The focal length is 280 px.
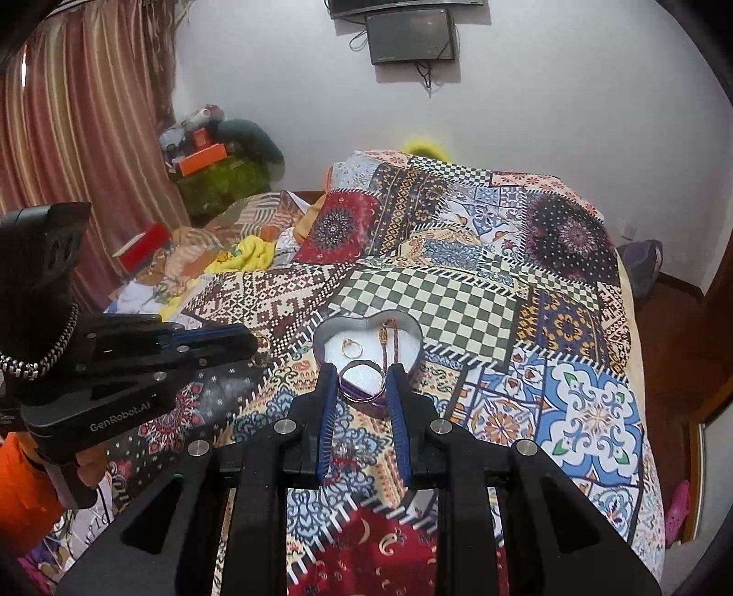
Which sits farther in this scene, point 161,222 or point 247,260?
point 161,222

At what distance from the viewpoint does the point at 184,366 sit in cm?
12.2

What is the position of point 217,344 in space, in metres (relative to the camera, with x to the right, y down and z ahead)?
(-0.079, 0.024, 0.145)

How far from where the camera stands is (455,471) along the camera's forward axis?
0.06 m

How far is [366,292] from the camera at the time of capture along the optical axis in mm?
332

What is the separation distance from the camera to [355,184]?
2.103 ft

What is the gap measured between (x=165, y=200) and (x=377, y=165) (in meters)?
1.57

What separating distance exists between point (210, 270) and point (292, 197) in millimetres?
529

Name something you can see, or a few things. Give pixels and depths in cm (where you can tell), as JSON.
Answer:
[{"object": "silver bangle", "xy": [362, 383]}, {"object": "purple heart-shaped tin", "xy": [412, 362], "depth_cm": 22.9}, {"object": "red-gold chain", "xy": [390, 342]}, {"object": "gold ring", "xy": [352, 350]}, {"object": "curtain", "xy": [69, 138]}]

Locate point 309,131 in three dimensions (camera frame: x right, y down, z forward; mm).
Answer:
(-277, -992, 1404)

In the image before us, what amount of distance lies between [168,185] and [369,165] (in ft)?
5.06

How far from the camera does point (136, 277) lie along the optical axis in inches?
31.29

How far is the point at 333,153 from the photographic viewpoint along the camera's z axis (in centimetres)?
145.6

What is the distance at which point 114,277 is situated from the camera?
96.7 centimetres

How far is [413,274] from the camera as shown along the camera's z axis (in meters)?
0.34

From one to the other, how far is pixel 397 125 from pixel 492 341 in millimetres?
1324

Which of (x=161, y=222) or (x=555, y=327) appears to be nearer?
(x=555, y=327)
